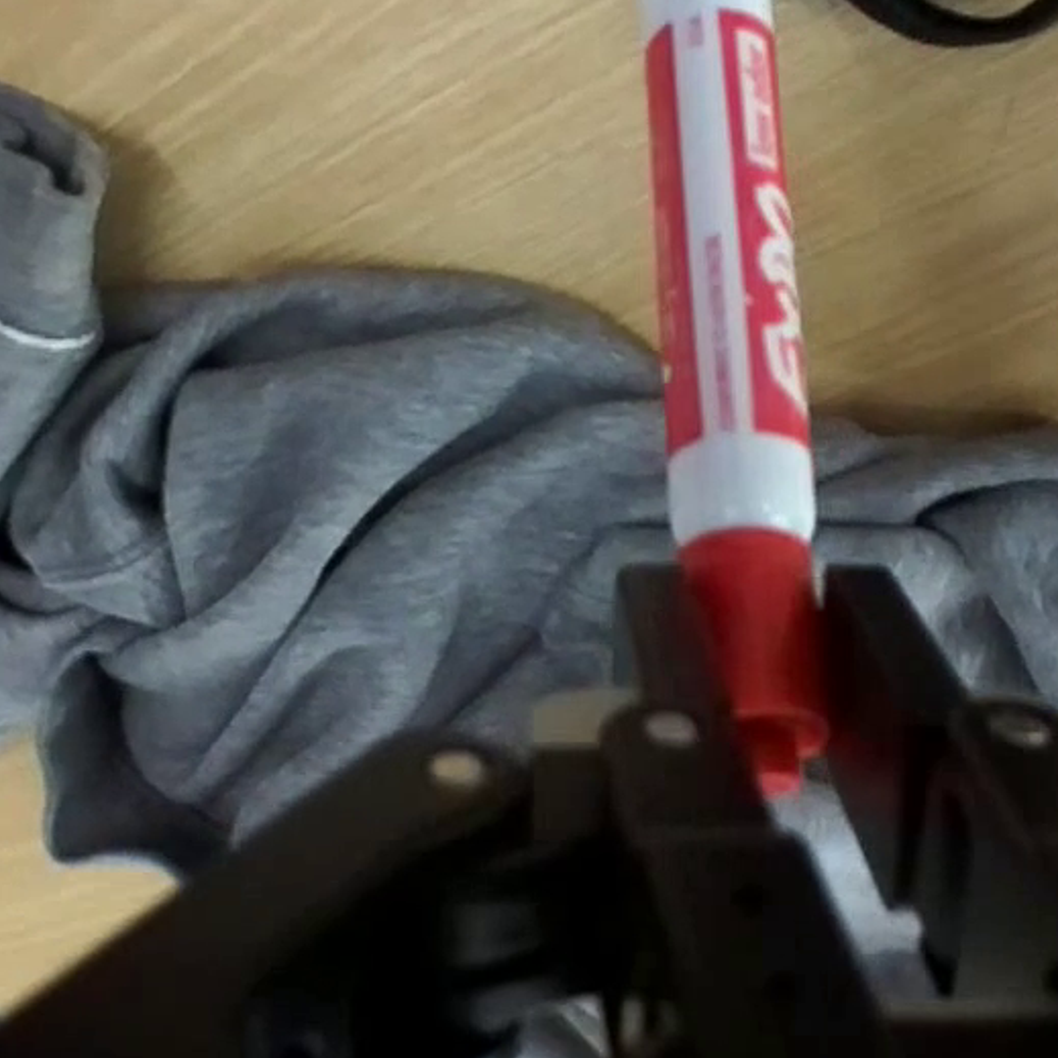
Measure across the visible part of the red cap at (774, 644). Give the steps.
Actual size ≈ 2.6 cm
Edge pixels: (736, 529), (811, 755)
Size in pixels = sqrt((811 - 736)^2 + (755 - 529)^2) = 238 px
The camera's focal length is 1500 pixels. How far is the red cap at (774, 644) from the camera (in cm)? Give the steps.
Distance from the camera = focal length * actual size / size in pixels = 1500 * 2.6 / 238 = 16.4 cm
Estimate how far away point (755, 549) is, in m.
0.168
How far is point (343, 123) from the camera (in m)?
0.376
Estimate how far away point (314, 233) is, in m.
0.394
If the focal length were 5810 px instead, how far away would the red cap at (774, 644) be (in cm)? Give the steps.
Distance from the camera = focal length * actual size / size in pixels = 5810 * 2.6 / 238 = 63.5 cm
